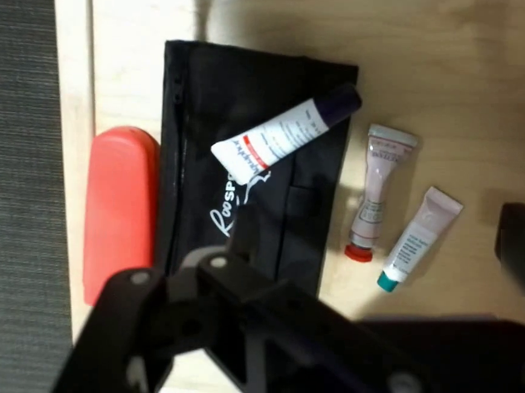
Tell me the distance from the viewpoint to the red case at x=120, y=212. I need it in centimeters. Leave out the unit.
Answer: 26
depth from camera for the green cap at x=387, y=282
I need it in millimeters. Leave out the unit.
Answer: 268
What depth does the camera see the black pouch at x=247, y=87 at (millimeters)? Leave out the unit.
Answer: 233
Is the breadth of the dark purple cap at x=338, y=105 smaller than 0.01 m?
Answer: no
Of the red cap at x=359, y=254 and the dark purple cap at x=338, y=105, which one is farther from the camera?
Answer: red cap
